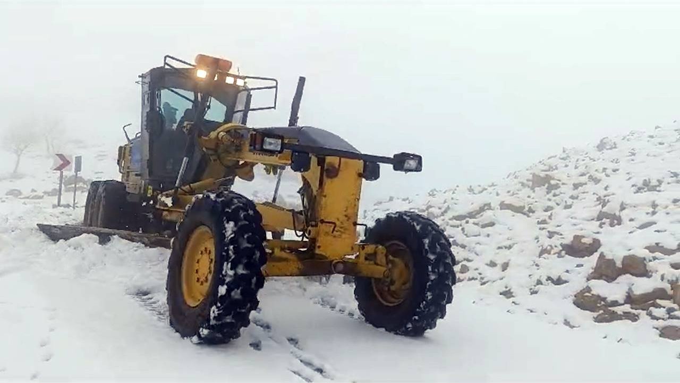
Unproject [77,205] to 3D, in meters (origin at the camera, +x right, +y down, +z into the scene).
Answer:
(-9.15, 0.49, 21.12)

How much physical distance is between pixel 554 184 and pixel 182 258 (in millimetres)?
8858

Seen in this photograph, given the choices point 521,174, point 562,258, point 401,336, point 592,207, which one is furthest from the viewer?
point 521,174

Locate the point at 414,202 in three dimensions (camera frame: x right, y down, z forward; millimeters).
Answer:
(1782, 262, 14594)

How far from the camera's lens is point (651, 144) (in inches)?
525

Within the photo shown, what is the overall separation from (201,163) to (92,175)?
27301 mm

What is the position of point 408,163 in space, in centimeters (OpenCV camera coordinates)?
(58, -24, 516)

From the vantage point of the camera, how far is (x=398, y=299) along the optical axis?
5.21 metres

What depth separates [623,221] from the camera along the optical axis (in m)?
8.74

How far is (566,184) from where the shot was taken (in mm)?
11711

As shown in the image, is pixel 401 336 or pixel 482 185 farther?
pixel 482 185

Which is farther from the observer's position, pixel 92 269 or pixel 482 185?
pixel 482 185

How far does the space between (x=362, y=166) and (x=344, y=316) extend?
1561 millimetres

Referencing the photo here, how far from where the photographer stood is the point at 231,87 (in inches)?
318

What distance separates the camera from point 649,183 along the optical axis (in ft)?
33.8

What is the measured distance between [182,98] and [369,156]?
401 centimetres

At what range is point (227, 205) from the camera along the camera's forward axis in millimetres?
4426

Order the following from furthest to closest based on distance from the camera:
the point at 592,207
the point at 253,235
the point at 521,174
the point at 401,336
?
the point at 521,174 → the point at 592,207 → the point at 401,336 → the point at 253,235

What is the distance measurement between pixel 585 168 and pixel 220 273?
10.2 metres

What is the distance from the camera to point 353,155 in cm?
480

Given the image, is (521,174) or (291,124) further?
(521,174)

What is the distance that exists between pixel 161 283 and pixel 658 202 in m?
7.36

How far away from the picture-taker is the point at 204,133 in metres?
7.25
